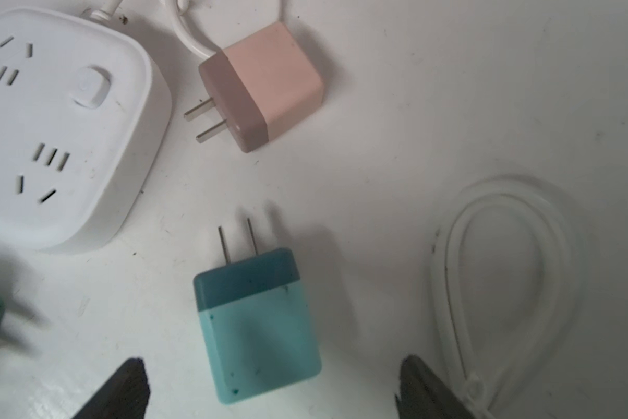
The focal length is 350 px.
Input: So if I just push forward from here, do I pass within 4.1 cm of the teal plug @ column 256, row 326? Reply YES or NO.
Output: YES
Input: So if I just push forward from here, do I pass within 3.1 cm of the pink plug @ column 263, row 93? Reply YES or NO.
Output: NO
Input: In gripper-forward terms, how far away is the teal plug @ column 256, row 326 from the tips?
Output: 32 mm
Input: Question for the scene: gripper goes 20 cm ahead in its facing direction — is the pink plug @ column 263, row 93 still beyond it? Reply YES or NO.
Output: NO
